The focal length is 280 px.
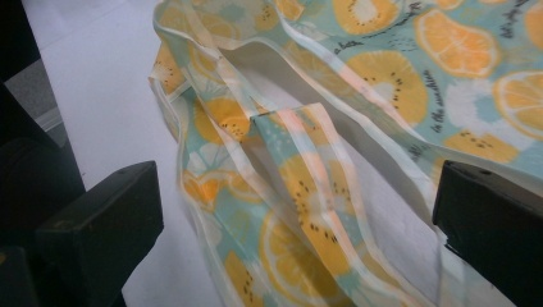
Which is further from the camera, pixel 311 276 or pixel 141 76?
pixel 141 76

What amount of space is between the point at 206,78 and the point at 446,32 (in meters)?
0.140

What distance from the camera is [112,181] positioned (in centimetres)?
7.7

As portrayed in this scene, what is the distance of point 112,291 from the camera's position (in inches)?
2.59

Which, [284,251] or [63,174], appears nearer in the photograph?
[284,251]

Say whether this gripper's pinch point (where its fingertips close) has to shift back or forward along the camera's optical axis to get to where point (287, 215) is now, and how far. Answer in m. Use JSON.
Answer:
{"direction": "forward", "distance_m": 0.022}

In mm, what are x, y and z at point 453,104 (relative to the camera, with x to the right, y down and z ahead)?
(93, -25, 141)

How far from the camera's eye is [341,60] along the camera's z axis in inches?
5.73

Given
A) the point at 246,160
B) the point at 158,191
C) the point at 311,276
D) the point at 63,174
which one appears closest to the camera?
the point at 158,191

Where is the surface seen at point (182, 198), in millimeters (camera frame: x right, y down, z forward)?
(-48, 25, 151)

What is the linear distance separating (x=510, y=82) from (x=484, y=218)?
122 mm

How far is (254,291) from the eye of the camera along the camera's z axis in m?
0.115

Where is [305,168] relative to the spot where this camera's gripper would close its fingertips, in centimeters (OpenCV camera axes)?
(0.5, 0.0, 0.1)

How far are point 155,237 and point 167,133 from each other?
0.321 ft

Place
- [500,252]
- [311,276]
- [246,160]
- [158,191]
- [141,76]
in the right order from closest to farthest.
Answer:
1. [500,252]
2. [158,191]
3. [311,276]
4. [246,160]
5. [141,76]

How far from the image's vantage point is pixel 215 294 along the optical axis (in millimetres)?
127

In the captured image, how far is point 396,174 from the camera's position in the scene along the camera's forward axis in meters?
0.133

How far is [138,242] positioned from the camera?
77mm

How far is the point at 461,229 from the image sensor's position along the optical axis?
79mm

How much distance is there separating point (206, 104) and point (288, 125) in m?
0.061

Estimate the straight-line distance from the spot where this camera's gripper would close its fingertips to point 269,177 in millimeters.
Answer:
33

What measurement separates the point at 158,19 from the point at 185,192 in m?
0.086

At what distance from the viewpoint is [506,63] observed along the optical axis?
0.510 feet

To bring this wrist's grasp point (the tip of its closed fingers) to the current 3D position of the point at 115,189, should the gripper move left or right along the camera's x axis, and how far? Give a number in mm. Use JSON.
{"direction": "left", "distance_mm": 48}

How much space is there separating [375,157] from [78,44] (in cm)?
25.0

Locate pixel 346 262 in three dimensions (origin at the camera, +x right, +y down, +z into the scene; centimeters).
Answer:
(2.8, 4.1, 10.4)

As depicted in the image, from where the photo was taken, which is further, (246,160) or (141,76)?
(141,76)
